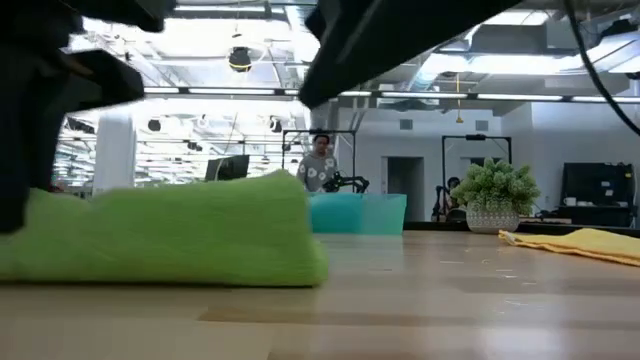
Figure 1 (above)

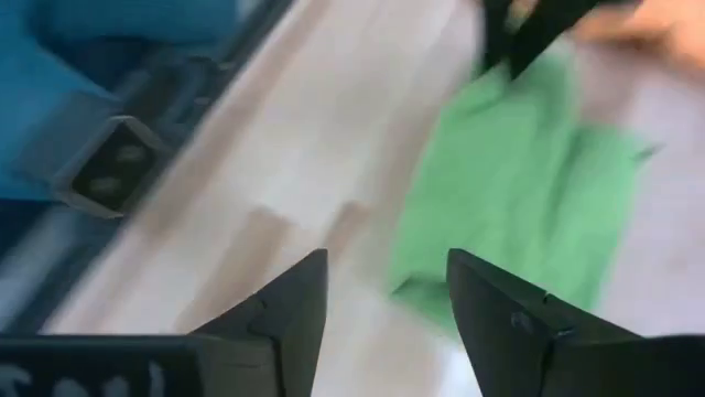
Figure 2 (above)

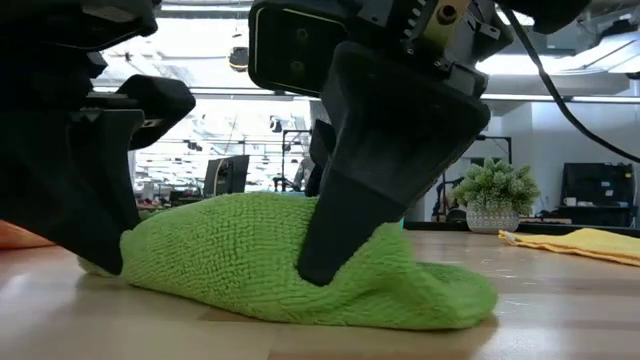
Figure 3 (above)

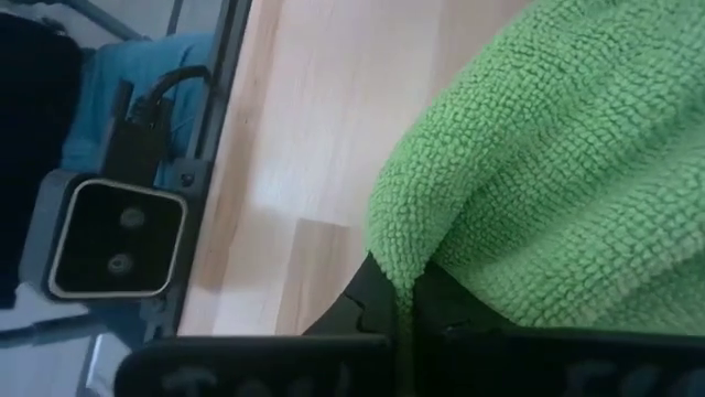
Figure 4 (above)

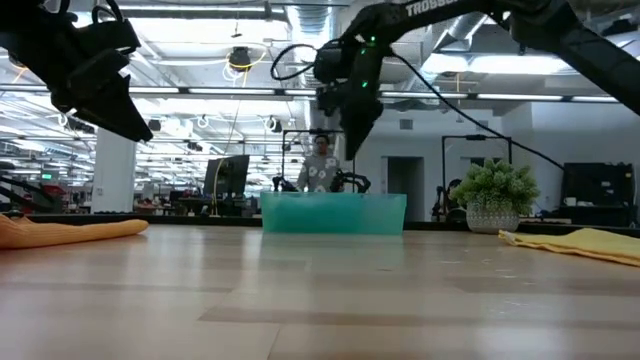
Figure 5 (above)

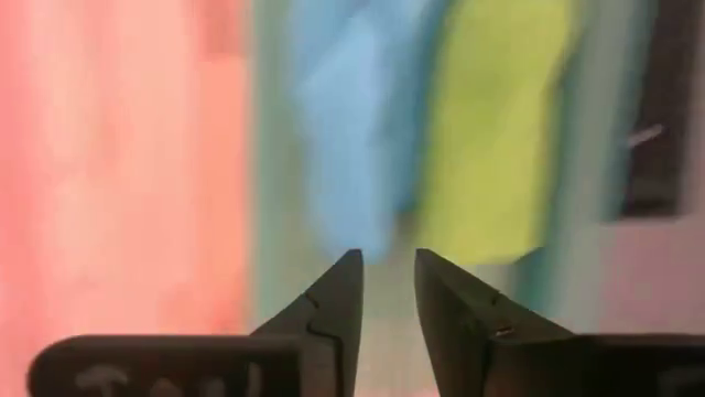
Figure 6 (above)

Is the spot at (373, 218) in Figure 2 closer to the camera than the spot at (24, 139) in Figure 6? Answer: Yes
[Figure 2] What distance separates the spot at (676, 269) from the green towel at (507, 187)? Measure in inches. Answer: 4.2 inches
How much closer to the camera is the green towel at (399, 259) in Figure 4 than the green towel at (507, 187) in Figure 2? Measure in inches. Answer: 4.5 inches
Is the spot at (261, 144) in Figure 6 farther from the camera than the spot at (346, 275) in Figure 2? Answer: Yes
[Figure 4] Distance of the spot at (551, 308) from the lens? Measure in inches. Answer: 3.5 inches
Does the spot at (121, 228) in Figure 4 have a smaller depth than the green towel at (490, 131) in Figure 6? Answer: Yes
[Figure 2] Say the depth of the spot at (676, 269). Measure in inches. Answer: 8.0 inches
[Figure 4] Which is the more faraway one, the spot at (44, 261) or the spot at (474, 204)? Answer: The spot at (44, 261)
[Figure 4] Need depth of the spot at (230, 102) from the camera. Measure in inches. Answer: 7.2 inches
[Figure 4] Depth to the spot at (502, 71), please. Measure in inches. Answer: 3.7 inches
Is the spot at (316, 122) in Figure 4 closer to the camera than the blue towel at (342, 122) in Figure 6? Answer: Yes
